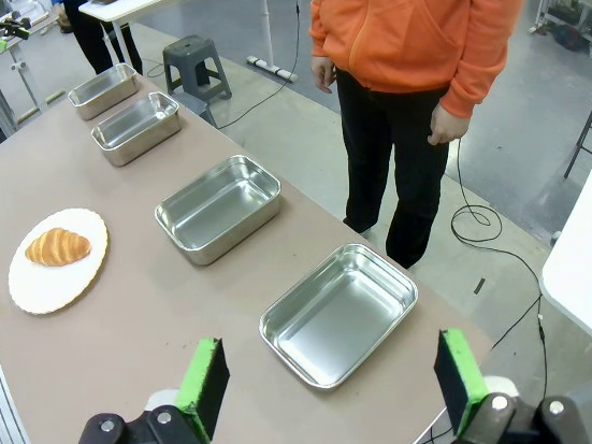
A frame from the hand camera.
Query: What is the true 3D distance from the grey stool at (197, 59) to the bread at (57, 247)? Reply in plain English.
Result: The actual distance between the grey stool at (197, 59) and the bread at (57, 247) is close to 1.78 m.
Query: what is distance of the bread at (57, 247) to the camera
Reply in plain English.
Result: Along the camera's viewing axis, the bread at (57, 247) is 0.57 m out.
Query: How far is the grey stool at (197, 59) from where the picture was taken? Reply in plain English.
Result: Seen from the camera, the grey stool at (197, 59) lies at a depth of 2.05 m.
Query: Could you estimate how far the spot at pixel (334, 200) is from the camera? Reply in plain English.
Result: The spot at pixel (334, 200) lies at roughly 1.84 m from the camera.
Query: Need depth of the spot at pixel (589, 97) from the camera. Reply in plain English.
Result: The scene depth at the spot at pixel (589, 97) is 2.39 m.
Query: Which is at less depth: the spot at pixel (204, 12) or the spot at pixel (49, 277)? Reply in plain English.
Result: Between the spot at pixel (49, 277) and the spot at pixel (204, 12), the nearer to the camera turns out to be the spot at pixel (49, 277).
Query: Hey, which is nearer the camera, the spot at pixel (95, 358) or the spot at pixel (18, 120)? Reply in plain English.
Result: The nearer to the camera, of the spot at pixel (95, 358) and the spot at pixel (18, 120), is the spot at pixel (95, 358).
